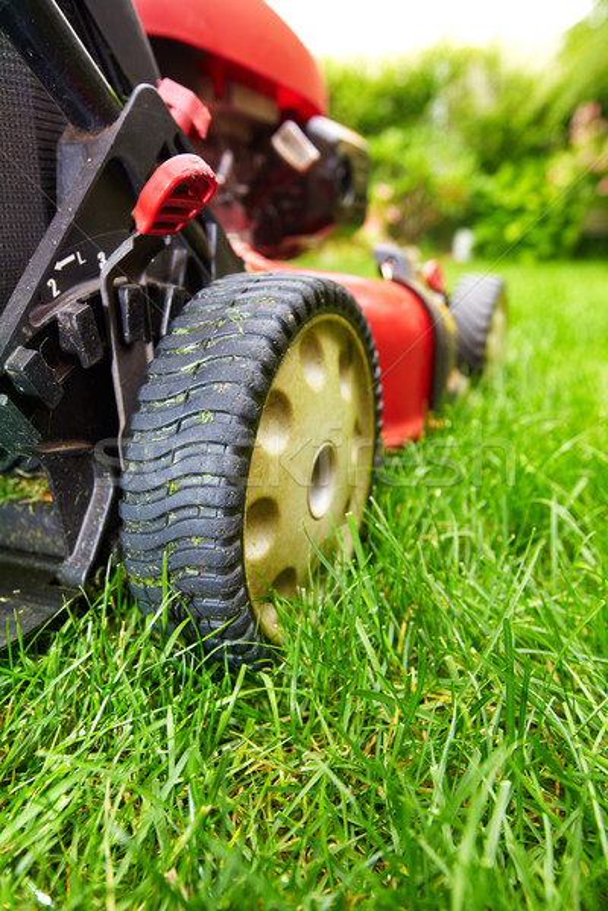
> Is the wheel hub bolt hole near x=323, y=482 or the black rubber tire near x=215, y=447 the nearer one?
the black rubber tire
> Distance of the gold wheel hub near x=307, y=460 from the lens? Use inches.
21.3 in
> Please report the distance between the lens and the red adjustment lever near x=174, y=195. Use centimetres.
48.2 cm
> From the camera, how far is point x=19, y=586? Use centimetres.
52.2 cm
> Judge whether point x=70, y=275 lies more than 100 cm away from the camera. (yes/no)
no
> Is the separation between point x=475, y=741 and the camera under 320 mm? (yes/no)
no
